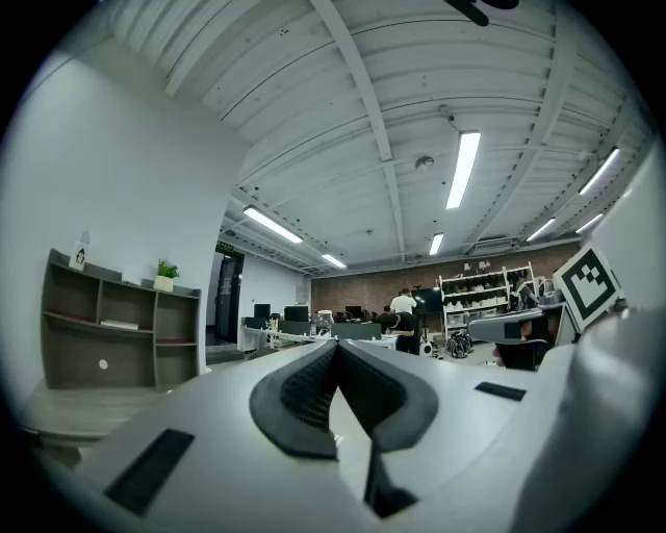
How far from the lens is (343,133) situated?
51.17 inches

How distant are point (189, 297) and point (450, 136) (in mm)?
2582

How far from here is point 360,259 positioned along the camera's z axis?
4.919 m

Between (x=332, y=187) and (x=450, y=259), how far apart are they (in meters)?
4.207

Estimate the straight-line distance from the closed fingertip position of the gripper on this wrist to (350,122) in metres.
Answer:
1.770

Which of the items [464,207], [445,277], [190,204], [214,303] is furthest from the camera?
[445,277]

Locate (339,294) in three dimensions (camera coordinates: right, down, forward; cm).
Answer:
(21.9, 96.7, 524.2)

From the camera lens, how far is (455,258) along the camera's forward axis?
404.4cm

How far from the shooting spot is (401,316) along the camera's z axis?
253.3 centimetres

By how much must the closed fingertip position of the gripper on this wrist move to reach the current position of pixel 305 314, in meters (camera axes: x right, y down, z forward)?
(-0.497, 0.816, 2.557)

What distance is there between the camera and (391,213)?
2.624 metres

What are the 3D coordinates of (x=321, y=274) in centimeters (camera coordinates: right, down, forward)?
(-42.0, 30.3, 535.9)

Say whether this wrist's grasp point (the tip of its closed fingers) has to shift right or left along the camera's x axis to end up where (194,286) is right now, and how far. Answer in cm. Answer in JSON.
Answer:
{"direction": "left", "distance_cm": 90.0}

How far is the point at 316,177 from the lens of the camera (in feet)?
6.092

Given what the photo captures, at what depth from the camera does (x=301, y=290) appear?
199.57 inches

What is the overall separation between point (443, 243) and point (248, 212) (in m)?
4.463

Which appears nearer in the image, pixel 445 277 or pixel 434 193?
pixel 434 193

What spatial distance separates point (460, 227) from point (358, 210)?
8.025 feet

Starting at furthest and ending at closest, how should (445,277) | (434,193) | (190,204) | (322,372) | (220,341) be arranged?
(445,277), (220,341), (434,193), (190,204), (322,372)

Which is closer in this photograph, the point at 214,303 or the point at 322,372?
the point at 322,372

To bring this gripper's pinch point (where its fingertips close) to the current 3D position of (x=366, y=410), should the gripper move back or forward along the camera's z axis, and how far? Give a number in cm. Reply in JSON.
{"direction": "back", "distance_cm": 3.8}

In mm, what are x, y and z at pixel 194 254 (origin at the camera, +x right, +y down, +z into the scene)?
(-912, -72, 832)

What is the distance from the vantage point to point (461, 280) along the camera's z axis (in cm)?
352.7

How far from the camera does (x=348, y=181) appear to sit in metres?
1.939

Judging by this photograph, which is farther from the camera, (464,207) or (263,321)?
(263,321)

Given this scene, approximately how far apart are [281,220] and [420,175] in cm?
232.0

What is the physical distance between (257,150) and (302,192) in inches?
31.81
